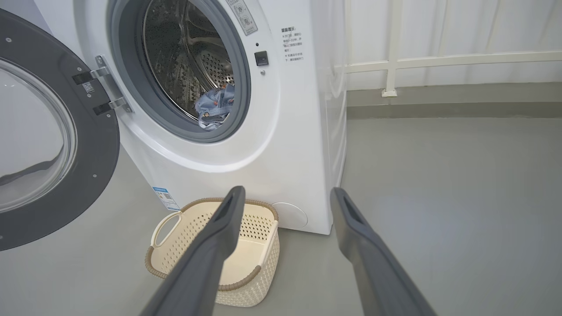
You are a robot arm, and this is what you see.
Query: Work out which of point (483, 134) and point (190, 222) is closer to the camera.
Result: Point (190, 222).
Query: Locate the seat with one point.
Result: No seat in this image.
Query: Find a white railing and give the pixel.
Result: (438, 62)
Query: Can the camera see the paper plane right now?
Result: No.
Query: Guess how far the white washing machine at (289, 145) is from the lens.
Result: Approximately 41.3 centimetres.
Query: What's the depth to point (200, 154)?
Result: Approximately 53.8 centimetres.
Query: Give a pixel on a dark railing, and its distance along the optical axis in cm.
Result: Not in view.
Query: Where in the image do you see a cream basket, and how far from the camera (in cm)?
Result: (246, 245), 58.8 centimetres
